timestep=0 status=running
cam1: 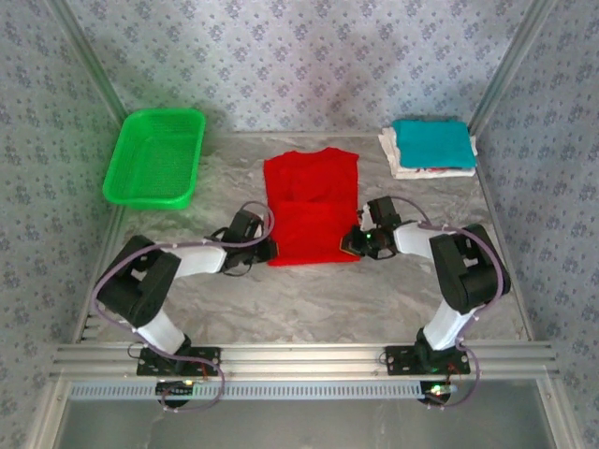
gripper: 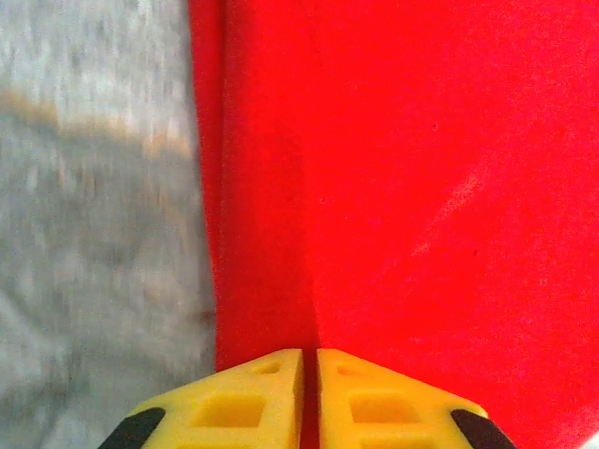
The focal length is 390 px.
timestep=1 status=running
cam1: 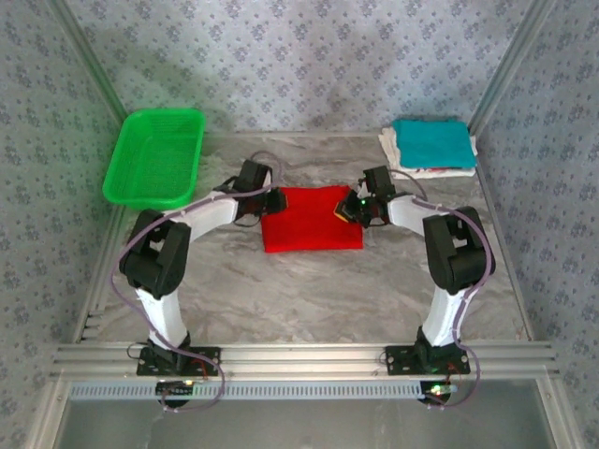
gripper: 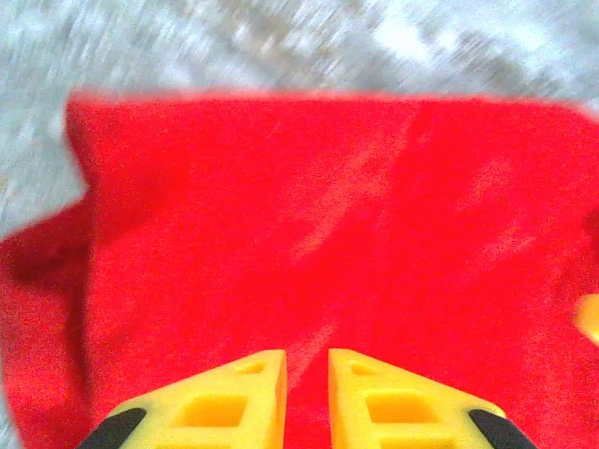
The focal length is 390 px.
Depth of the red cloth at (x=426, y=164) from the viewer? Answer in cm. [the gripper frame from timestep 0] 11 cm
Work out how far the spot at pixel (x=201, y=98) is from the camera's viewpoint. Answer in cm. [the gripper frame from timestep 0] 8 cm
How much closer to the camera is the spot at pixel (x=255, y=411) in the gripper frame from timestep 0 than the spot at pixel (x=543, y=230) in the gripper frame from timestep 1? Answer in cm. 14 cm
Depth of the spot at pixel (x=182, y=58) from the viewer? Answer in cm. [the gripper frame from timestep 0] 8 cm
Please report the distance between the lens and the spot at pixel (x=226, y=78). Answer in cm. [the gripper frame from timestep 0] 9 cm
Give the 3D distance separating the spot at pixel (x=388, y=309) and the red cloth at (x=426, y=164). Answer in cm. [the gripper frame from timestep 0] 4 cm
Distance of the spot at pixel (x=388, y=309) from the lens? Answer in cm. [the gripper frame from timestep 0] 10 cm
